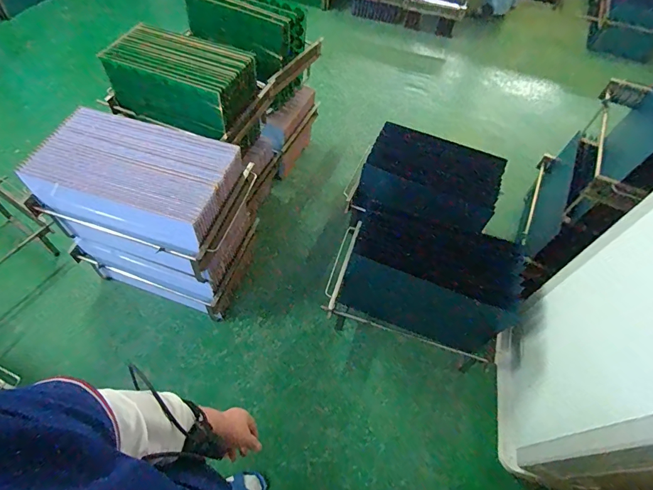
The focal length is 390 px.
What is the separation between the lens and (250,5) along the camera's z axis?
5.223 ft

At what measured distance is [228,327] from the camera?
161.2 centimetres

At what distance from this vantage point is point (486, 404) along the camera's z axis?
1.590m

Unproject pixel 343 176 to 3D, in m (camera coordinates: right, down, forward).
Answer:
(0.088, -0.379, 2.165)

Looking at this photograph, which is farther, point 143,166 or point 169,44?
point 169,44

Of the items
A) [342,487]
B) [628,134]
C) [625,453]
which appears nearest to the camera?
[625,453]

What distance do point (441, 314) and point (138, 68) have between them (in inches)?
61.11

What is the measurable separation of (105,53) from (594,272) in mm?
1853

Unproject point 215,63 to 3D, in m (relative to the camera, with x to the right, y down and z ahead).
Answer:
(-0.424, -0.689, 1.441)

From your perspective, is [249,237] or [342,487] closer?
[342,487]

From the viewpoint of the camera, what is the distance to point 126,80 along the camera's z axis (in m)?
1.443

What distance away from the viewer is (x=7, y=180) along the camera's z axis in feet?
5.666

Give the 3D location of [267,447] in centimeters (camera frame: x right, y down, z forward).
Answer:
(-21.9, 73.5, 139.5)

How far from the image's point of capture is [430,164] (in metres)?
1.738

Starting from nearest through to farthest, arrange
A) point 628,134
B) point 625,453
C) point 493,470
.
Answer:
point 625,453 < point 493,470 < point 628,134

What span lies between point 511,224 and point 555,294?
882 mm

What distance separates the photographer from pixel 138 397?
444mm

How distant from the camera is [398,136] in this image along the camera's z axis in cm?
176.2

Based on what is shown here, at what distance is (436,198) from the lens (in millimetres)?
1727

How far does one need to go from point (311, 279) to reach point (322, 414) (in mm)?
565

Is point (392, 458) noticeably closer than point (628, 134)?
Yes

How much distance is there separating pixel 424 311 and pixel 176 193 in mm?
1113

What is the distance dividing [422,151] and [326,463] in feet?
4.267
